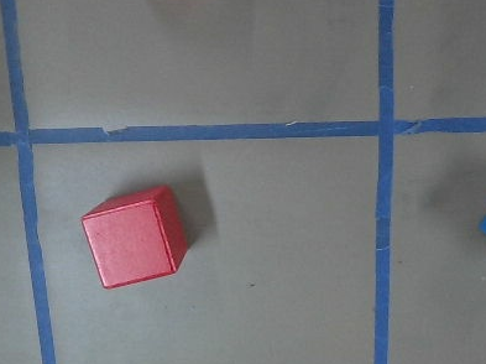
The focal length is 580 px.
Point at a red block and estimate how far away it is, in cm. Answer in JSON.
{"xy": [132, 230], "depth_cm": 35.3}
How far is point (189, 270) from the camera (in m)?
0.413
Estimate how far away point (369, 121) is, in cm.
38.6
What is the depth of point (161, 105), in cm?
38.5
